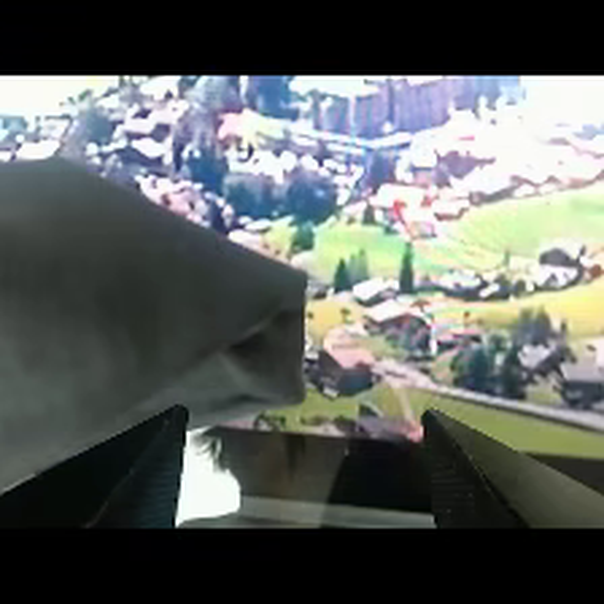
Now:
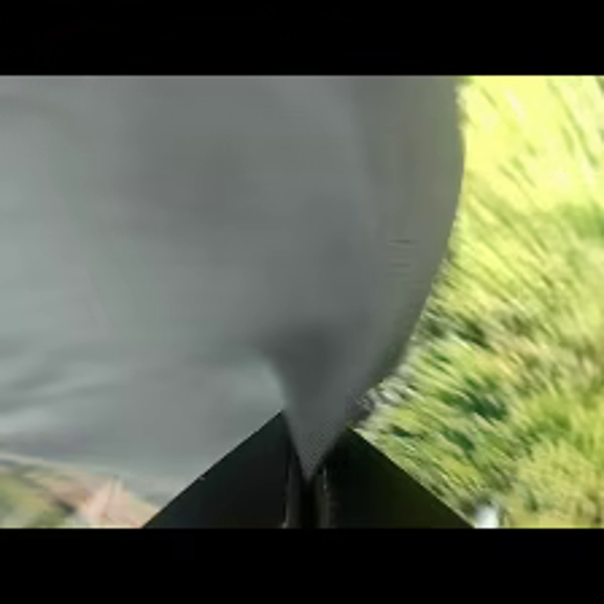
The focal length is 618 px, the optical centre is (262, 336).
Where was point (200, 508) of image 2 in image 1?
on the gripper
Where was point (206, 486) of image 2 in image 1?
on the gripper
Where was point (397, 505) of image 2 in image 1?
on the gripper
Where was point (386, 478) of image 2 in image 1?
on the gripper
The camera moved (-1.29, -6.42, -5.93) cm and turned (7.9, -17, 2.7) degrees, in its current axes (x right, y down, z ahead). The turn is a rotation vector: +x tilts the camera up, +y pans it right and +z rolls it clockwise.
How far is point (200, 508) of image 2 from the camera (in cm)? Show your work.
In image 1: it moves with the camera, so can't triangulate
Estimated depth ~ 10.7 cm
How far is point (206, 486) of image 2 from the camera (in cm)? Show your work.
In image 1: it moves with the camera, so can't triangulate
Estimated depth ~ 11.5 cm
